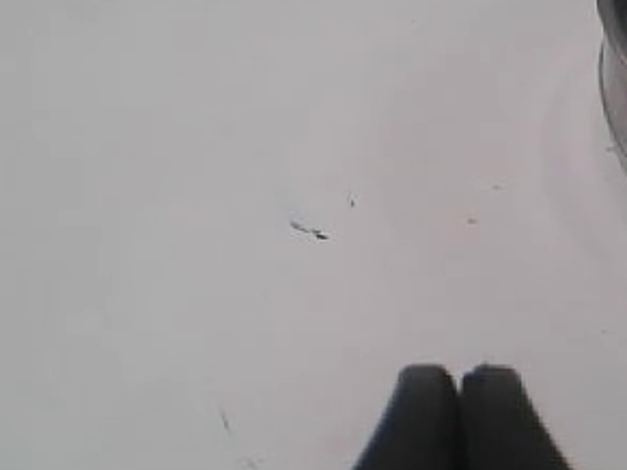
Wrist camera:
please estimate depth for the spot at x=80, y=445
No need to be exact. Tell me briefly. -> Close to 29 centimeters.
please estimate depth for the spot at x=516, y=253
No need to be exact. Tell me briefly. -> Close to 31 centimeters.
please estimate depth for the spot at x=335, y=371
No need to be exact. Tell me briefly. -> Close to 29 centimeters.
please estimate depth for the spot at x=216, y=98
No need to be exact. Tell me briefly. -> Close to 38 centimeters.
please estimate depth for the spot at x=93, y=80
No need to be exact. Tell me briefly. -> Close to 40 centimeters.
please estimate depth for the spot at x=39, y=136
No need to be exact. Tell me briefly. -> Close to 38 centimeters.
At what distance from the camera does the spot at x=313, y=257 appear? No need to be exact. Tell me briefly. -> About 32 centimeters.
